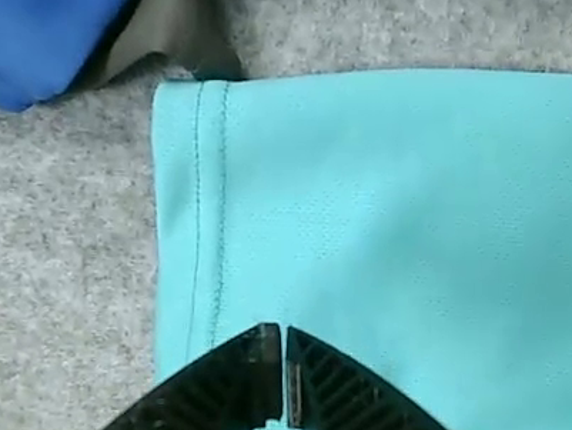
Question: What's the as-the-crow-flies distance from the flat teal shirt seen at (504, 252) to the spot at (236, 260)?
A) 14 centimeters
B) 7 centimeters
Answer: B)

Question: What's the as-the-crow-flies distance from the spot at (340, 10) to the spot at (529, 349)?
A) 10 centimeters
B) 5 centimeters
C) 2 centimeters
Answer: A)

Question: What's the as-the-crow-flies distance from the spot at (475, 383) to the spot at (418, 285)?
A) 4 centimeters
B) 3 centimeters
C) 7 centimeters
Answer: B)

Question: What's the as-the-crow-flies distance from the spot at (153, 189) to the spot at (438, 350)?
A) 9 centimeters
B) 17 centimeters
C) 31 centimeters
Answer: A)

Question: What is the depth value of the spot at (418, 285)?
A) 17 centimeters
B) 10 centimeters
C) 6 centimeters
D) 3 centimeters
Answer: A)

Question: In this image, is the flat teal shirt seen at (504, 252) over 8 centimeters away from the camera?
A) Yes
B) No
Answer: A)

